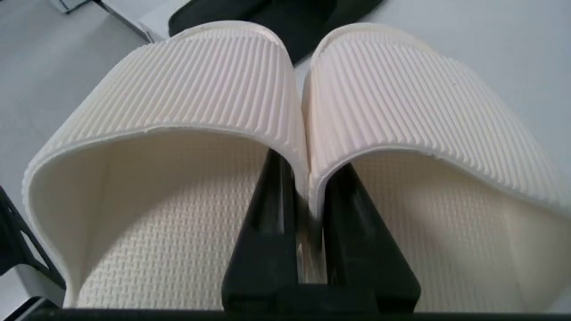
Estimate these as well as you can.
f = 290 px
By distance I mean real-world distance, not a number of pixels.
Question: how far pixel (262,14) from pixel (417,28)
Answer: 18.5 centimetres.

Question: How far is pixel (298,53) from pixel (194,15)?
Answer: 13.1 centimetres.

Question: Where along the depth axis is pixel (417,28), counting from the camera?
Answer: 31.2 centimetres.

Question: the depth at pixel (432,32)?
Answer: 30.4 centimetres.

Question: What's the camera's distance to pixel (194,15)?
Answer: 34.1 centimetres.

